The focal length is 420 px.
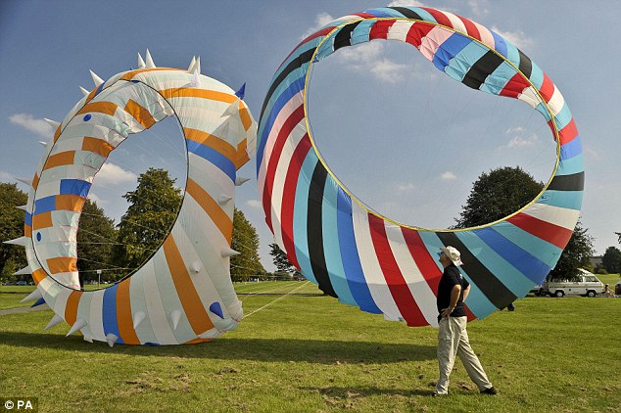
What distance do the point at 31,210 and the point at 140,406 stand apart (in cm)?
653

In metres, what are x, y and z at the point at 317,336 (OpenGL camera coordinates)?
(0.16, -2.77, -9.03)

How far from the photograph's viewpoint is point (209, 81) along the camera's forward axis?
8.45 m

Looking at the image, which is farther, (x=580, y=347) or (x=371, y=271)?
(x=580, y=347)

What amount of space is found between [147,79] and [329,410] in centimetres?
703

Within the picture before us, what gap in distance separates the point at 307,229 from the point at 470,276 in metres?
2.54

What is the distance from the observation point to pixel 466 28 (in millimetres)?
7031

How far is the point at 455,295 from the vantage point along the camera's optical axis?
479 cm

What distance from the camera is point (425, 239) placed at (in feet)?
20.7

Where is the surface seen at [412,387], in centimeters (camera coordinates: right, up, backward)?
(125, -221, -518)

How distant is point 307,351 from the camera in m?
7.29

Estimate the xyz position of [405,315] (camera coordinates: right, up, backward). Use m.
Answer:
(1.41, -1.63, -6.33)

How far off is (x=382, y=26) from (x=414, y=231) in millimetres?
3545

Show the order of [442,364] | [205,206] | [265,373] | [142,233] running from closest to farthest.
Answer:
1. [442,364]
2. [265,373]
3. [205,206]
4. [142,233]

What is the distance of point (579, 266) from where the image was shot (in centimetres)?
2720

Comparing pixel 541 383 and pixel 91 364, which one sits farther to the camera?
pixel 91 364

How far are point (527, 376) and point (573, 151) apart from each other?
3683mm

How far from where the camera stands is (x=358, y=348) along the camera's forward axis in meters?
7.59

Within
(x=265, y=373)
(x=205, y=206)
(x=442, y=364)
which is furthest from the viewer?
(x=205, y=206)

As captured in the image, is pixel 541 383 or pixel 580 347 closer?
pixel 541 383

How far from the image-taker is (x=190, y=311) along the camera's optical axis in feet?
23.8

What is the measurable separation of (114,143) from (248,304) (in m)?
9.96

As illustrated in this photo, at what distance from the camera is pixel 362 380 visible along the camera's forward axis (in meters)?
5.50
